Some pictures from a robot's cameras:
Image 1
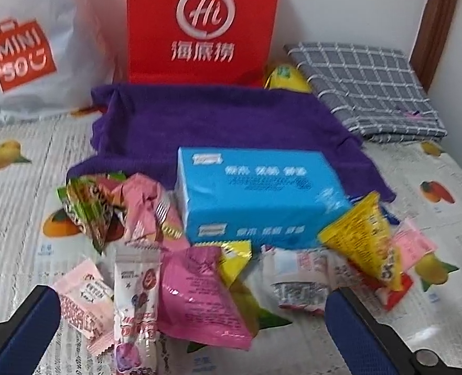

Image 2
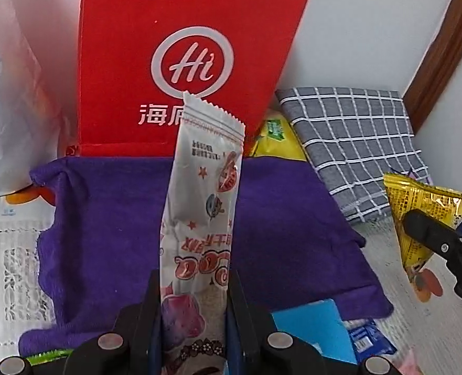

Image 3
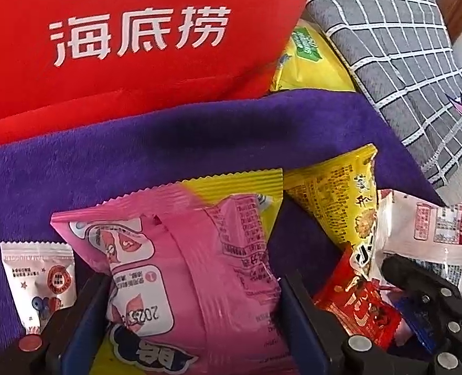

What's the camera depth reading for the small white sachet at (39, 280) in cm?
about 12 cm
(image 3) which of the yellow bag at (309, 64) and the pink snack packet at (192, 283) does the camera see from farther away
the yellow bag
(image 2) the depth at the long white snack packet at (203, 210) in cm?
about 9 cm
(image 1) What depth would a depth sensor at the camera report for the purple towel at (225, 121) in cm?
about 48 cm
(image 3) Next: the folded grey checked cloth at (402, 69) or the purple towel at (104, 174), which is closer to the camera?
the purple towel
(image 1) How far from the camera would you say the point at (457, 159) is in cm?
about 66 cm
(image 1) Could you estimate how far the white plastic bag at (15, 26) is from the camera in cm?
about 32 cm
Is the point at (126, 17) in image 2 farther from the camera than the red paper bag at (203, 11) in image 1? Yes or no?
no
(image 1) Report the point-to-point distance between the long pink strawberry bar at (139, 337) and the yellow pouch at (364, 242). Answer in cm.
about 20 cm
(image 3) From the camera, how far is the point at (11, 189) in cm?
about 15 cm
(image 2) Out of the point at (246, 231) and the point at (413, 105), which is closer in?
the point at (246, 231)
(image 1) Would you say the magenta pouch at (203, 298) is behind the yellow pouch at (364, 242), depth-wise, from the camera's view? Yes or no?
no
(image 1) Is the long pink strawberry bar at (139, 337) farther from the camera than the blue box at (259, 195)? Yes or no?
no
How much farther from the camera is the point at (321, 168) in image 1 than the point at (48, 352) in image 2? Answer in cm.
13 cm
